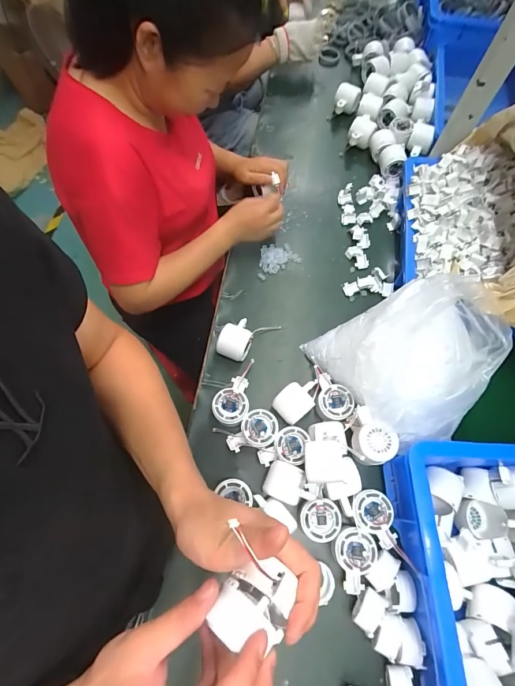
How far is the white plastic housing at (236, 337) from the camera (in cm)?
64.1
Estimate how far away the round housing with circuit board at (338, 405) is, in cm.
58.3
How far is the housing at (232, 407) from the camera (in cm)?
58.8
